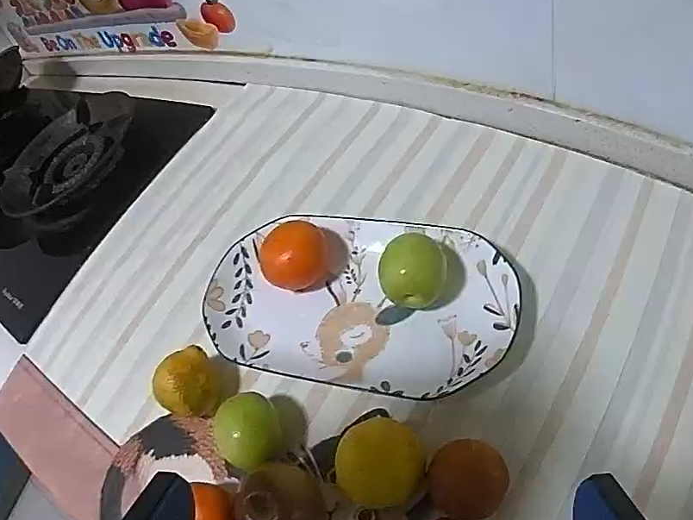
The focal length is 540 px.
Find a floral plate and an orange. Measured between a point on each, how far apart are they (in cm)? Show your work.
Floral plate: pixel (344, 334), depth ≈ 44.8 cm
Orange: pixel (296, 248), depth ≈ 44.1 cm
Gap in the image plane ≈ 8.2 cm
Depth gap = 44.8 - 44.1 = 0.7 cm
Distance = sqrt(gap in the image plane^2 + depth gap^2) = sqrt(8.2^2 + 0.7^2) = 8.2 cm
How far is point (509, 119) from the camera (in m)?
0.517
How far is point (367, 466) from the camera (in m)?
0.345
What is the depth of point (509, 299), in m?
0.412
